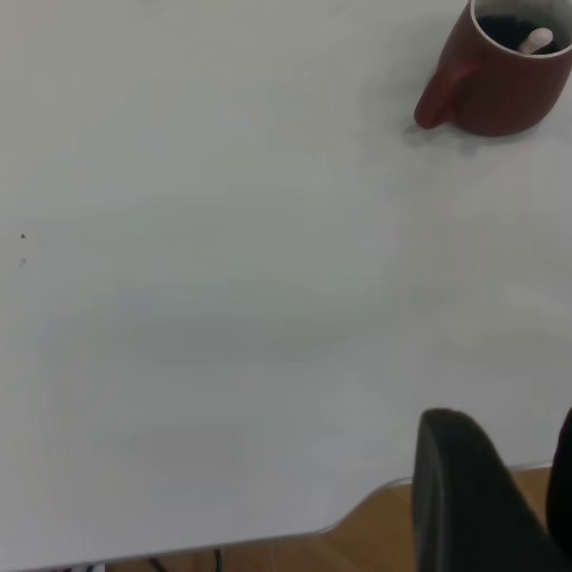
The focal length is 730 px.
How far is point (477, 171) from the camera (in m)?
0.55
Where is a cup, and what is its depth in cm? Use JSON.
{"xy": [502, 72], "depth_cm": 50.2}
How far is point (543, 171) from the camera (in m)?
0.55
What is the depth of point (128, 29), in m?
0.62
